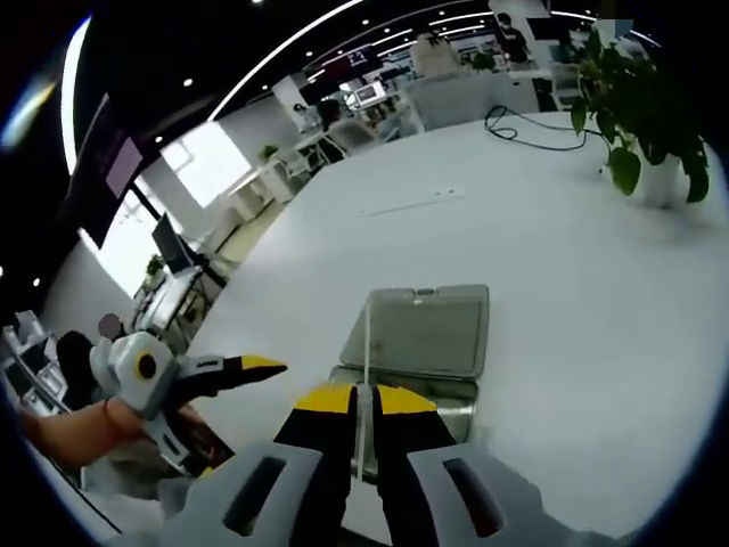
camera range gap the spot at pixel (216, 180) over the spot at pixel (321, 153) = 1.0 metres
the spot at pixel (235, 231) z distance from camera = 4.6 metres
the spot at pixel (448, 244) range from camera = 0.4 metres
the spot at pixel (253, 332) range from camera = 0.5 metres
